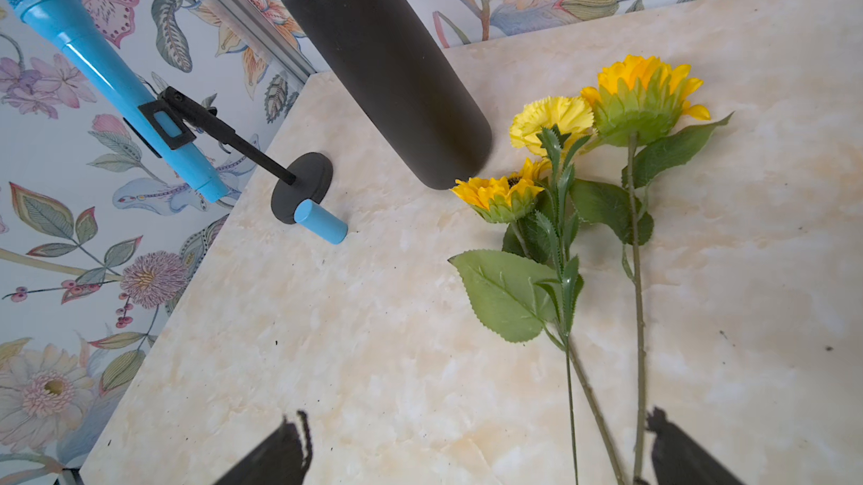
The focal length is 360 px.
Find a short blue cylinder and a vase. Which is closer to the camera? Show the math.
Short blue cylinder: pixel (312, 216), depth: about 41.4 cm
Vase: pixel (351, 10), depth: about 24.8 cm
Depths: 24.8 < 41.4
Answer: vase
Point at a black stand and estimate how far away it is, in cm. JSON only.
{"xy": [304, 181], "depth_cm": 52.4}
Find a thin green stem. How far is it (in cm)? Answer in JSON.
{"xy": [631, 149], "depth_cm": 28.6}
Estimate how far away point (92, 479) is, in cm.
49.0
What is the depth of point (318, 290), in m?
0.43
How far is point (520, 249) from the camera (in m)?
0.32
